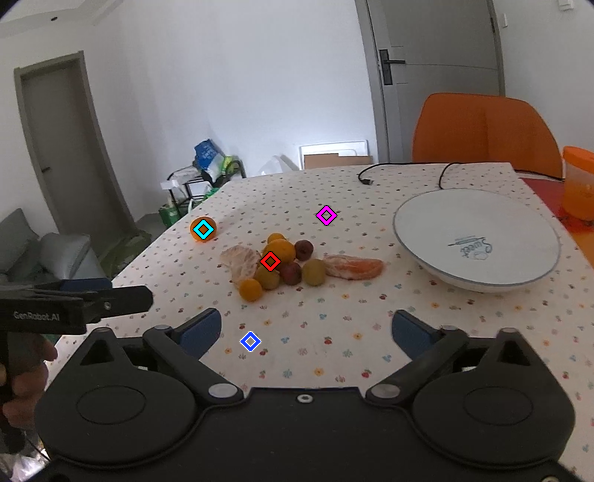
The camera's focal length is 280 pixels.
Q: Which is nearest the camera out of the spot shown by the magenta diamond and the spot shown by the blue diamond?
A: the spot shown by the blue diamond
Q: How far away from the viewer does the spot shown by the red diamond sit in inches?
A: about 12.5 inches
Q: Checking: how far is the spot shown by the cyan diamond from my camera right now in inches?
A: about 16.4 inches
